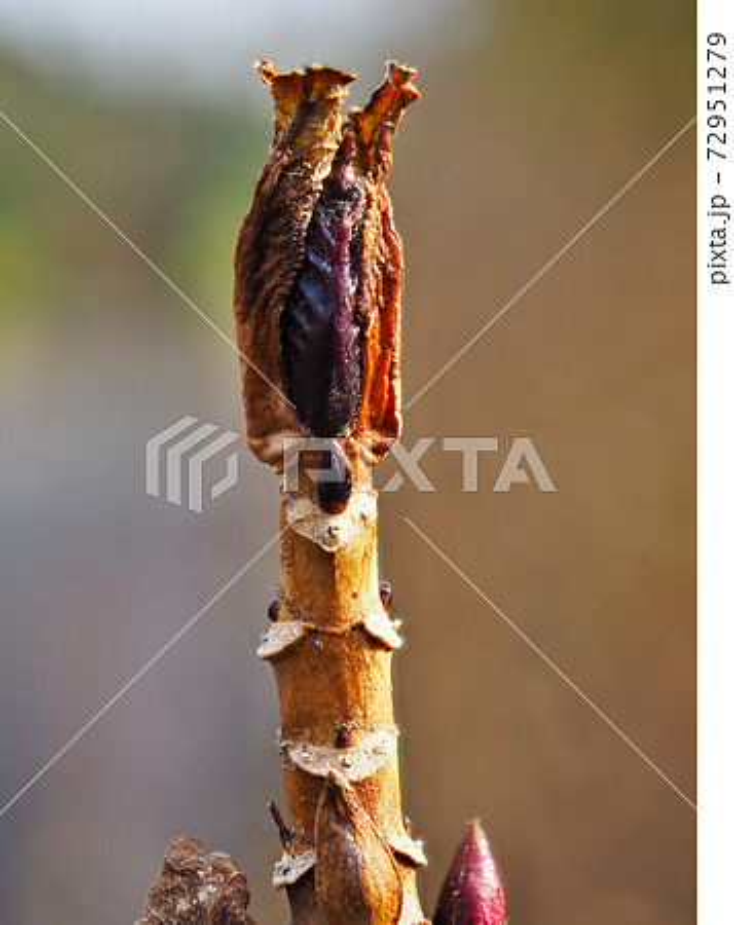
For a two-finger grasp, how wide is the dried flower husk at 284,268?
-> 0.010 meters.
What distance separates the dark purple bud center from the camera?
a: 0.051 meters
b: 0.098 meters
-> b: 0.098 meters
How far does the dried flower husk at 284,268 lie from the point of view of this shot?
a: 0.033 meters
b: 0.098 meters
c: 0.020 meters
d: 0.057 meters
-> b: 0.098 meters
Judging by the image, how wide do you think the dark purple bud center is?
-> 0.004 meters.
Determine the length of the dark purple bud center.
-> 0.018 meters.
wondering how long the dried flower husk at 284,268 is
a: 0.050 meters
b: 0.006 meters
c: 0.011 meters
d: 0.024 meters
-> d: 0.024 meters
